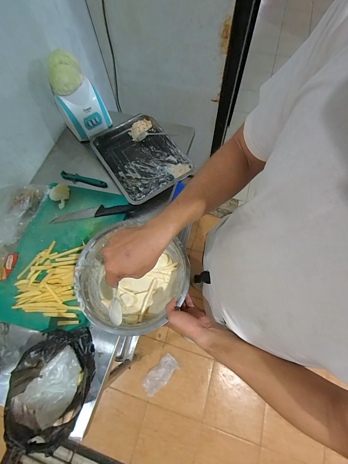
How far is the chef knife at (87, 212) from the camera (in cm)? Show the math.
Opposite edges: (51, 220), (135, 208)
Physical size across the view: about 27.1 cm
Size in pixels = sqrt((135 - 51)^2 + (220 - 208)^2) = 85 px
Focal length: about 220 px
Distance from the camera = focal length * physical size / size in pixels = 220 * 27.1 / 85 = 70.1 cm
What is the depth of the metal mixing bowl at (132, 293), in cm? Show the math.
Opposite edges: (135, 218), (135, 336)
Physical size across the view: about 30.5 cm
Size in pixels = 336 - 218 = 118 px
Distance from the camera = focal length * physical size / size in pixels = 220 * 30.5 / 118 = 56.9 cm
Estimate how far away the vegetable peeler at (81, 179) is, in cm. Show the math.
Opposite edges: (60, 175), (107, 185)
Physical size across the view: about 16.8 cm
Size in pixels = sqrt((107 - 60)^2 + (185 - 175)^2) = 48 px
Distance from the camera = focal length * physical size / size in pixels = 220 * 16.8 / 48 = 77.0 cm
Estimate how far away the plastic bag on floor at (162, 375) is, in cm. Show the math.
Opposite edges: (174, 358), (145, 391)
Physical size across the view: about 24.5 cm
Size in pixels = sqrt((174 - 145)^2 + (391 - 358)^2) = 44 px
Distance from the camera = focal length * physical size / size in pixels = 220 * 24.5 / 44 = 122.5 cm
